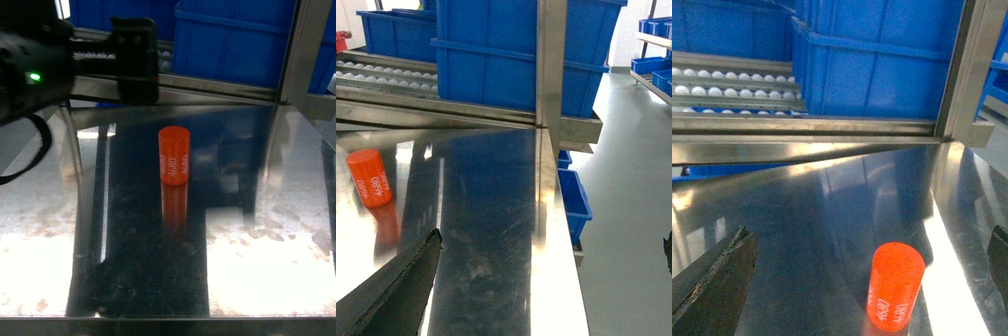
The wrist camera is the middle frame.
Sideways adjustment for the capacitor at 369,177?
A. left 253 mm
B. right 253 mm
A. left 253 mm
